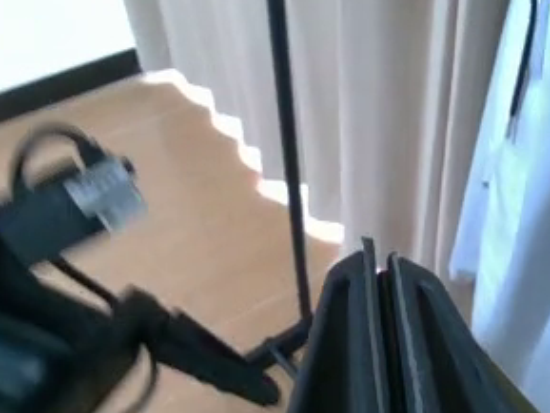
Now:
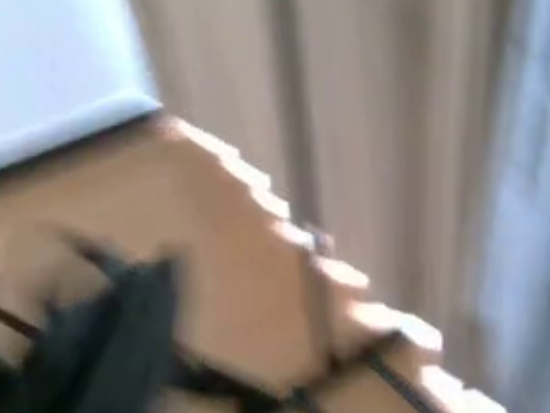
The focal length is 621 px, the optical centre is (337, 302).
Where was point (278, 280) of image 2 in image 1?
[257, 240]
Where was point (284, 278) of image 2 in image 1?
[262, 238]
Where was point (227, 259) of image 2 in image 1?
[206, 215]
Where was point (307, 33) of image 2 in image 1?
out of view
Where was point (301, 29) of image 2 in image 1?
out of view
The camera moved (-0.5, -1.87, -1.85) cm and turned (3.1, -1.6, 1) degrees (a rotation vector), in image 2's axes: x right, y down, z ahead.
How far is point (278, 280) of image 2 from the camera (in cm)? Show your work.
Same point in image 1: (257, 240)
Lens distortion: small
Corrected for the turn = (257, 240) rotated by (-3.1, 1.6, -1) degrees = (274, 275)
Parallax in y = 275 - 280 = -5 px, too small to triangulate
Estimated depth ≈ 135.7 cm
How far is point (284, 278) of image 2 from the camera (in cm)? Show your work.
Same point in image 1: (262, 238)
Lens distortion: small
Corrected for the turn = (262, 238) rotated by (-3.1, 1.6, -1) degrees = (279, 273)
Parallax in x = 279 - 284 = -5 px, too small to triangulate
Estimated depth ≈ 136.0 cm
